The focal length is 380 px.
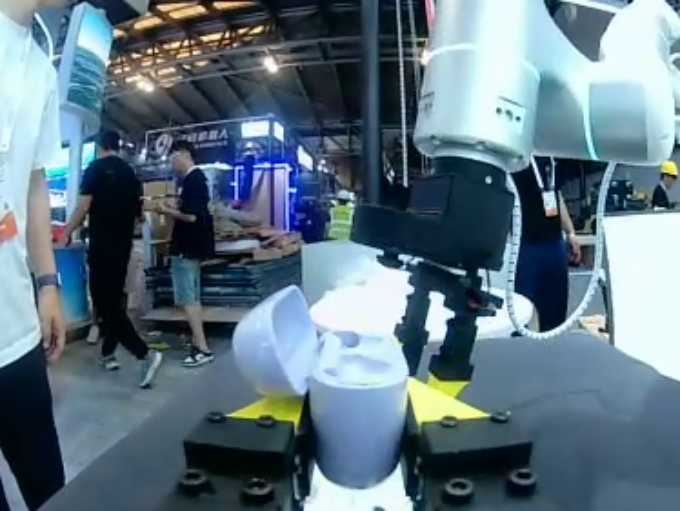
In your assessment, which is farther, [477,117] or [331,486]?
[331,486]

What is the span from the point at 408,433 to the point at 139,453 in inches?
12.92

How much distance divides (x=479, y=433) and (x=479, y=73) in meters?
0.240

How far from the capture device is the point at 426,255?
0.824 ft

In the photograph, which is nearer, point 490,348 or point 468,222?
point 468,222

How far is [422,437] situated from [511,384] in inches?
17.59

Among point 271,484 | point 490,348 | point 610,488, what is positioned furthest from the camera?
point 490,348

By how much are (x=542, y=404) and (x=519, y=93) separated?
0.350 m

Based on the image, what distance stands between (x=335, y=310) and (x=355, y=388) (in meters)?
0.955

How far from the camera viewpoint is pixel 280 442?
7.7 cm

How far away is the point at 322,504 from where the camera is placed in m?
0.243

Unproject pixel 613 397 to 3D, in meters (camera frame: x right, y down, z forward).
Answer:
(0.333, 0.180, 0.359)

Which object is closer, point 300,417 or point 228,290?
point 300,417

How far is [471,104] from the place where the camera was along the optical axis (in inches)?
9.37

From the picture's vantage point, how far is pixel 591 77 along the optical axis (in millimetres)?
233

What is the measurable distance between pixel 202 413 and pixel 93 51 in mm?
3523

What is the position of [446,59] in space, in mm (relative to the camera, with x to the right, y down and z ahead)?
(78, -145, 248)

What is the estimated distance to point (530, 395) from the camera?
41.5cm

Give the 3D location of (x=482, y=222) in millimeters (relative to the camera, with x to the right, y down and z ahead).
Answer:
(100, -22, 255)

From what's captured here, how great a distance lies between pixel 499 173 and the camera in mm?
258

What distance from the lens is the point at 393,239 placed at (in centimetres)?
25.2

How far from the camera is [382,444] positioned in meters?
0.090

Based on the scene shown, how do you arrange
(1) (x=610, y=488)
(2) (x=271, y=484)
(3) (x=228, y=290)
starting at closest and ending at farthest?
(2) (x=271, y=484) < (1) (x=610, y=488) < (3) (x=228, y=290)
